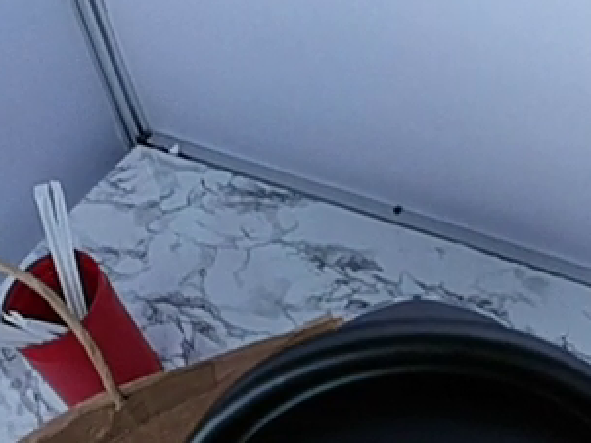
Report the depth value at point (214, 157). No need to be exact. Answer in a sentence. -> Along the camera's viewing axis, point (214, 157) is 91 centimetres out.
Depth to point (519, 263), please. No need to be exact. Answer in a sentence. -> The range from the camera to point (519, 263) is 68 centimetres.
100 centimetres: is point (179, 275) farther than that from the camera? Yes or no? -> No
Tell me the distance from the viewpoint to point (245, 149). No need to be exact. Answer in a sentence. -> Point (245, 149) has a depth from the camera of 91 centimetres.
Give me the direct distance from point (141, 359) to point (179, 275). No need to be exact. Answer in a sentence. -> In the real scene, point (141, 359) and point (179, 275) are separated by 16 centimetres, point to point.
